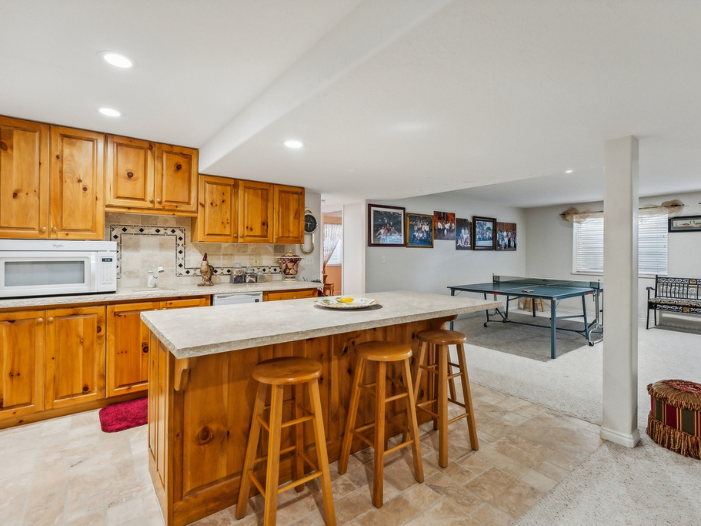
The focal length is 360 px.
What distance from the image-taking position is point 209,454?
1737mm

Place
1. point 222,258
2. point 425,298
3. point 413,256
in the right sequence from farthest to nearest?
1. point 413,256
2. point 222,258
3. point 425,298

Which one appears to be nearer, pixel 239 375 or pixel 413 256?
pixel 239 375

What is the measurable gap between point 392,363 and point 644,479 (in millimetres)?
1508

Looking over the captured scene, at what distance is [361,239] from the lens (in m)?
5.81

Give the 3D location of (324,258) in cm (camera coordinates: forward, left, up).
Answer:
(842, 60, 11)

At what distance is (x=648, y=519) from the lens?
65.9 inches

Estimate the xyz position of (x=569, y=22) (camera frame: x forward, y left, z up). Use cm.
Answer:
(126, -76, 84)

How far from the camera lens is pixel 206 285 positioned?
365 cm

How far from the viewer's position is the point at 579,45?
1.40 m

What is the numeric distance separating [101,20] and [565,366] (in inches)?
187

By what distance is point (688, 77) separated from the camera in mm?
1629

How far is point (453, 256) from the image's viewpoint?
698 cm

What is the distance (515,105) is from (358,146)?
1.15 m

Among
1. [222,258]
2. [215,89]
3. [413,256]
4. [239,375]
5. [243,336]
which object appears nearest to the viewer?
[243,336]

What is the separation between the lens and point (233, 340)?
1430 millimetres

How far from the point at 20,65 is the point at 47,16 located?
2.08 ft

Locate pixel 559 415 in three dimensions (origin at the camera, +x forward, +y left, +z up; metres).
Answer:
(2.80, -1.62, -1.18)

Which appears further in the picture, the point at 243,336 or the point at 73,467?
the point at 73,467

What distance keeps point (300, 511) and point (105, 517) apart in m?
0.91

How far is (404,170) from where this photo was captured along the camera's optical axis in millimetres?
3579

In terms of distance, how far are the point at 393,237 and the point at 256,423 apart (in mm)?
4685

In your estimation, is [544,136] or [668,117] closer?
[668,117]
